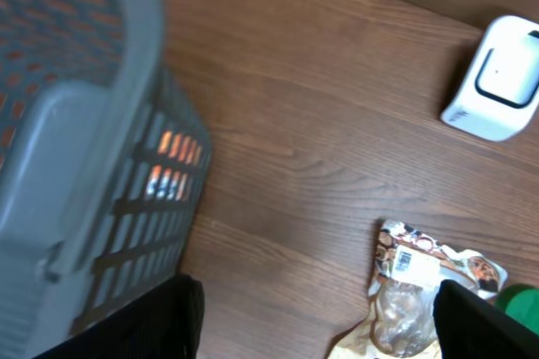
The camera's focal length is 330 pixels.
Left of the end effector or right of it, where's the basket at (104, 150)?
left
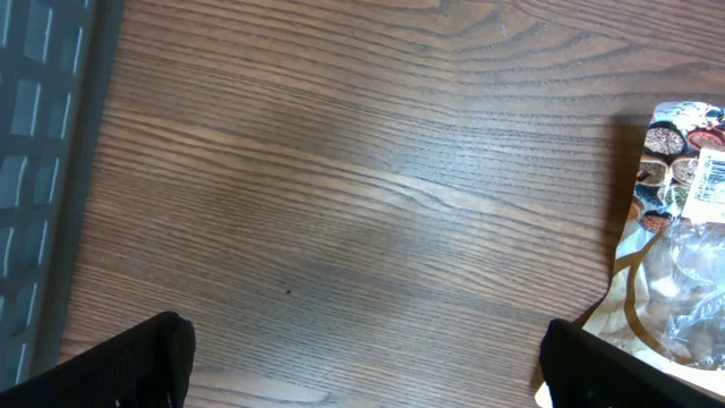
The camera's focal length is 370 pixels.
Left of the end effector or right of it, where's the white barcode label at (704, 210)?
right
